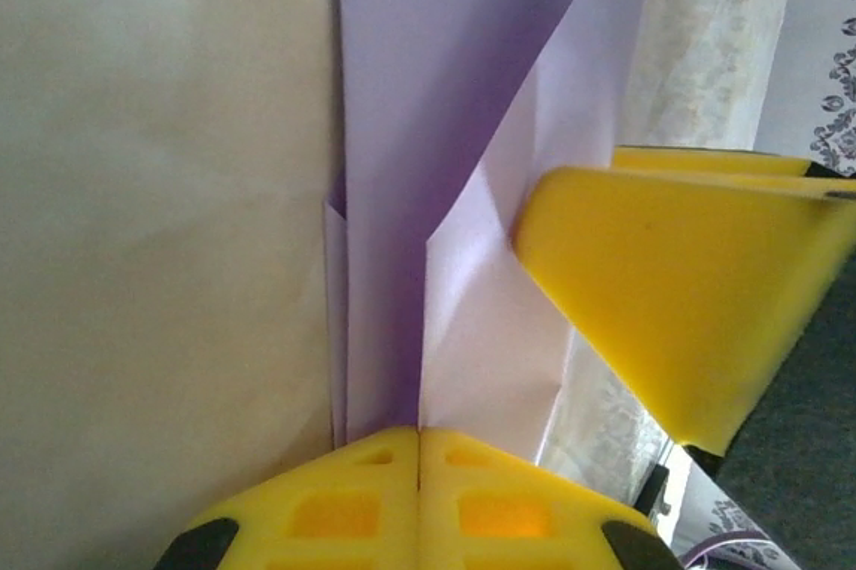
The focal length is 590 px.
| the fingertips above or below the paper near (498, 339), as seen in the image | Below. |
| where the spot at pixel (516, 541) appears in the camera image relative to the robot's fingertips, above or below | Below. |
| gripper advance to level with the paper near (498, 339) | 13 mm. |
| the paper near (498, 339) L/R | Right. |
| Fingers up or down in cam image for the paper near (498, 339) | Up. |
